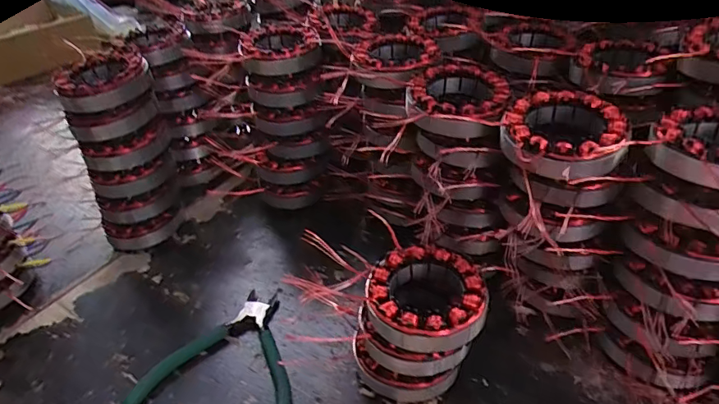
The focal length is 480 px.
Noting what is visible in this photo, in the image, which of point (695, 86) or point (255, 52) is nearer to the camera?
point (695, 86)

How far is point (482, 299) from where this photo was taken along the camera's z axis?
0.34 meters

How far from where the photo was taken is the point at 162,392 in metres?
0.40

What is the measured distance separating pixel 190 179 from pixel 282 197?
129 mm

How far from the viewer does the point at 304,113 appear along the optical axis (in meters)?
0.53

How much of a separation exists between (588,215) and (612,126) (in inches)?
2.70

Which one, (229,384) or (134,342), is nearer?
(229,384)

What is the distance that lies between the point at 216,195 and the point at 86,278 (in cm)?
16.8

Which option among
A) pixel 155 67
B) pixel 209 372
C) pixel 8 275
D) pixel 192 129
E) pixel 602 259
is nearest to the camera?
pixel 602 259

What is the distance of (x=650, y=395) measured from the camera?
1.218 feet

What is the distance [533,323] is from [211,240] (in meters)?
0.35

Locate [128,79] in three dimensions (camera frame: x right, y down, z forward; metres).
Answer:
(-0.217, -0.115, 0.453)

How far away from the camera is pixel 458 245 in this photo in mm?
450

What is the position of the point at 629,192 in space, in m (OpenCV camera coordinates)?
(0.199, -0.007, 0.355)

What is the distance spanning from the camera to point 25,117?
491 millimetres

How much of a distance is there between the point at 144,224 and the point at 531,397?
16.41 inches

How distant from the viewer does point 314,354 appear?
1.378 feet

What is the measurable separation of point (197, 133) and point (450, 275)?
385 millimetres

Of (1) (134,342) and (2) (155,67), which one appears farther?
(2) (155,67)

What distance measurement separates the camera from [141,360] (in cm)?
43.1

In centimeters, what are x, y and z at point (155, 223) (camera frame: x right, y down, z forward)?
(-22.6, 2.4, 53.4)

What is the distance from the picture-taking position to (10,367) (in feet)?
1.42

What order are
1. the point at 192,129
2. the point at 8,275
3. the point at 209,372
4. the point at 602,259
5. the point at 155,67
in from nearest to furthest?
the point at 602,259 → the point at 209,372 → the point at 8,275 → the point at 155,67 → the point at 192,129
